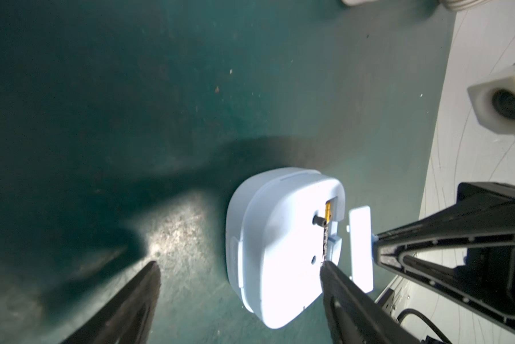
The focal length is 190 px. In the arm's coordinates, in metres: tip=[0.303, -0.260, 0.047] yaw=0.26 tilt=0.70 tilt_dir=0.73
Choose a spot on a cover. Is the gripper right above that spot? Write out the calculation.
Cover: at (360, 247)
Going straight down, the gripper lands at: (207, 242)
Error right in the image ≈ 0.091 m
Error up in the image ≈ -0.010 m
Image right, in the arm's axes = (cos(yaw), sin(yaw)) = (cos(0.26), sin(0.26)) = (0.966, 0.257)
Image up, in the arm's axes = (-sin(yaw), cos(yaw)) = (-0.257, 0.966)
Move = error right * image right + error up * image up = 0.091 * (0.966, 0.257) + (-0.010) * (-0.257, 0.966) = (0.090, 0.014) m
New position = tip + move = (0.303, -0.260) + (0.090, 0.014) = (0.393, -0.246) m
Length of the move = sqrt(0.090^2 + 0.014^2) = 0.091 m
Lined up (within 0.02 m)? 0.091 >= 0.02, so no
